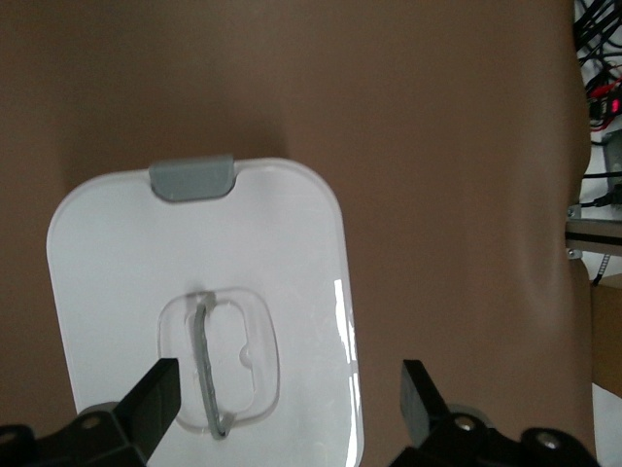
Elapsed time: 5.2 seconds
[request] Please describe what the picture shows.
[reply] The picture shows a white lid with a grey handle and a grey clasp resting on a brown surface, with two black gripper fingers at the bottom edge and cables at the upper right.
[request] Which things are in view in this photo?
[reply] A white lid with grey parts, a brown surface, two black gripper fingers, some dark cables and part of a brown box are in view.
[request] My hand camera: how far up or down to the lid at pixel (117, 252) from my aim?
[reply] The tool-frame vertical offset from the gripper line to the lid at pixel (117, 252) comes out to 0.040 meters up.
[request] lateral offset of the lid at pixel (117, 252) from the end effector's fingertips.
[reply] To line the gripper up with the lid at pixel (117, 252), it needs to move 0.142 meters to the left.
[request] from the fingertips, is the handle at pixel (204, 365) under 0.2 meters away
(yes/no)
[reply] yes
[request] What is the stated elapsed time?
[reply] The stated elapsed time is 5.2 seconds.
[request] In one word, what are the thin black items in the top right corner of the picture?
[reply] Cables
